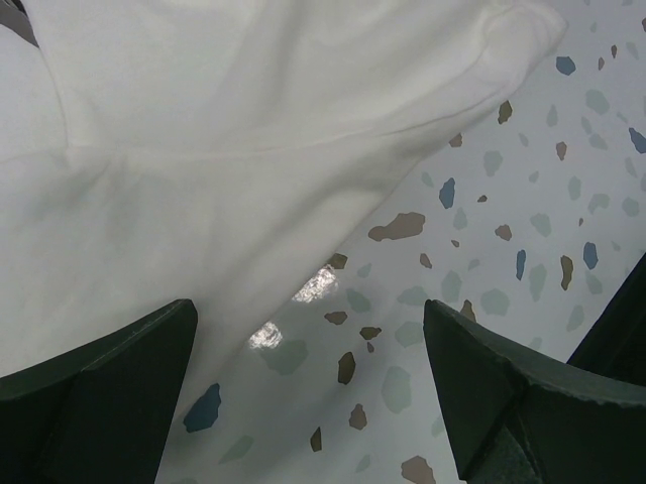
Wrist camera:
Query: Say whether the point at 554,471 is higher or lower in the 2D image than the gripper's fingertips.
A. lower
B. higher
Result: A. lower
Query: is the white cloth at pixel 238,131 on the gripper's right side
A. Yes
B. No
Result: B. No
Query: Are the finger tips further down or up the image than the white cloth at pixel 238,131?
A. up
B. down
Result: B. down
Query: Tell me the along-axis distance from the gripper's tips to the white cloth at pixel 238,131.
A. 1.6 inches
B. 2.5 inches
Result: B. 2.5 inches
